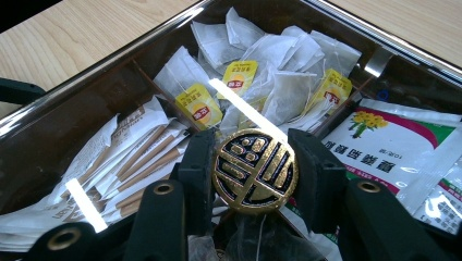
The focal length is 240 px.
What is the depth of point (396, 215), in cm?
5.7
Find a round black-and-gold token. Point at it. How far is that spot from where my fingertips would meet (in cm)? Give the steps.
Where the fingertips would meet: at (249, 148), depth ≈ 11.2 cm
Round black-and-gold token: at (255, 171), depth ≈ 8.7 cm
Ahead = object depth − fingertip depth = 8.7 − 11.2 = -2.5 cm
Right of the fingertips ≈ 0.0 cm
Down from the fingertips ≈ 0.7 cm
Straight-line distance = √(ahead² + right² + down²) = √((-2.5)² + 0.0² + 0.7²) = 2.6 cm
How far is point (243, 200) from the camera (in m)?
0.083
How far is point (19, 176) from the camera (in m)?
0.153
